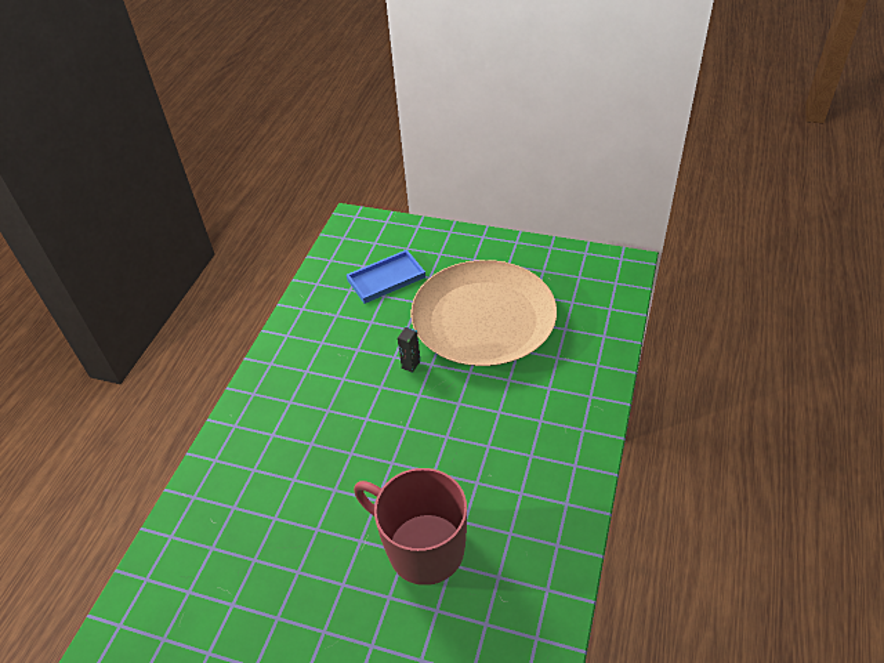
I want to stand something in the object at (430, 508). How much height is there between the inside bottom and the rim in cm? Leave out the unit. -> 8.5
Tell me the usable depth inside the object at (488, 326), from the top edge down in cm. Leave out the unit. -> 1.9
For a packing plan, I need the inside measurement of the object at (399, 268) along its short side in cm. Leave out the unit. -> 5.0
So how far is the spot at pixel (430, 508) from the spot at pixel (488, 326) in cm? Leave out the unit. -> 28.6
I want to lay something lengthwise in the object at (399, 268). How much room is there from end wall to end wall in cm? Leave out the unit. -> 9.2
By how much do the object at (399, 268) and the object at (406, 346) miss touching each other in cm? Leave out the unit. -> 12.1
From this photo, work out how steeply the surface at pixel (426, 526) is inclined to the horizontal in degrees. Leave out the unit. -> 0
